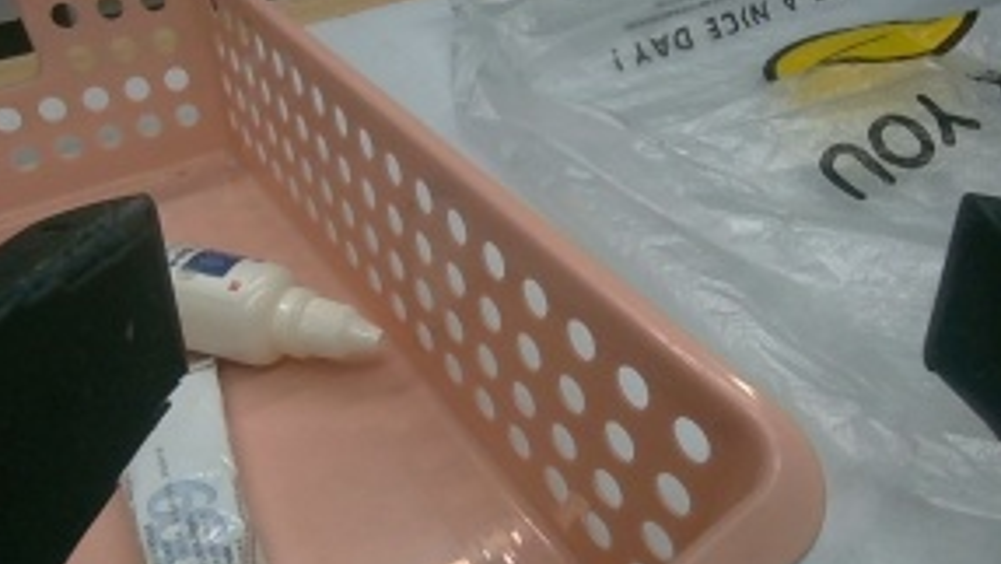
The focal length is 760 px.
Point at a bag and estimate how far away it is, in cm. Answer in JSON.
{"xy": [747, 85], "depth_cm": 38.0}
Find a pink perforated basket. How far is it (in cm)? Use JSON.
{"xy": [533, 488], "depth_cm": 19.0}
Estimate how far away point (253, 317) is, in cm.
21.4
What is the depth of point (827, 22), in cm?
43.7
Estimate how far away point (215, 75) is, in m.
0.30
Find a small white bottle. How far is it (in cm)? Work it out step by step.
Pixel: (253, 317)
Opposite edges: (259, 362), (280, 266)
Size in pixels = sqrt((280 - 259)^2 + (362 - 266)^2) = 98 px
Actual size: about 2.8 cm
Depth = focal length * actual size / size in pixels = 760 * 2.8 / 98 = 21.7 cm
